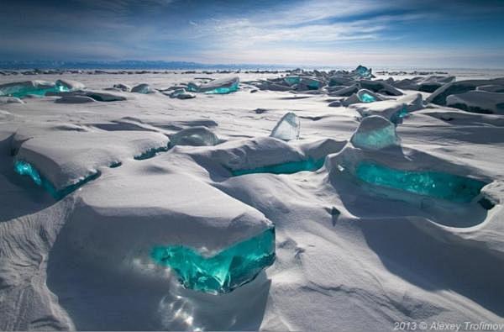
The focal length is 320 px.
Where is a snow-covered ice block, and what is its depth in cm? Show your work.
Location: (172, 229)
Edges: (76, 207), (273, 250)
Span in pixels = √((273 - 76)² + (250 - 207)²) = 202 px
Real span ≈ 100.4 cm
Distance = focal length × real span / span in pixels = 320 × 100.4 / 202 = 159.0 cm
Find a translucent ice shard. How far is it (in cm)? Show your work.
Location: (421, 181)
Edges: (355, 170), (478, 192)
Span in pixels = √((478 - 355)² + (192 - 170)²) = 125 px
Real span ≈ 94.7 cm
Distance = focal length × real span / span in pixels = 320 × 94.7 / 125 = 242.4 cm
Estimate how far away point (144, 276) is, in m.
1.548
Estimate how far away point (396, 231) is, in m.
1.923
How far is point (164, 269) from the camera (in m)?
1.578
